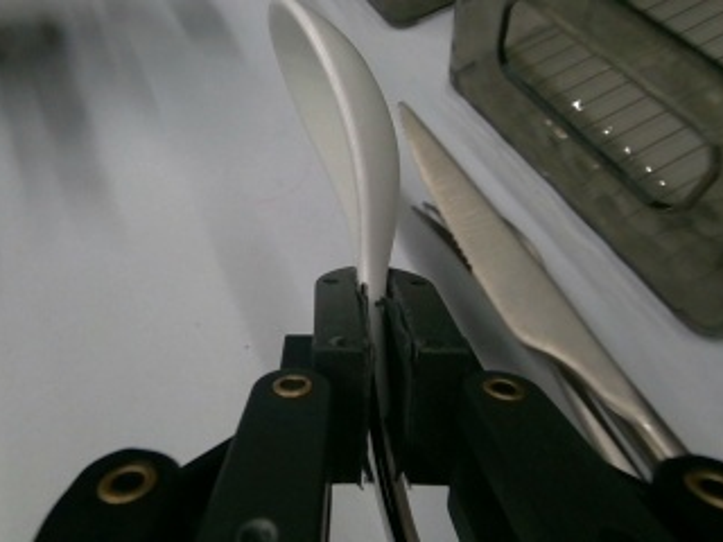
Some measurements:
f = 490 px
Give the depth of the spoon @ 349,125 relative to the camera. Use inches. 4.0
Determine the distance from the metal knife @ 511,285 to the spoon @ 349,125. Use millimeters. 79
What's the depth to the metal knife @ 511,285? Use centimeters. 15.4
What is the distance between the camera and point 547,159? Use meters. 0.189
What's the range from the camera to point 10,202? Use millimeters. 218
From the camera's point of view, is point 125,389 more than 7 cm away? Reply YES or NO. YES
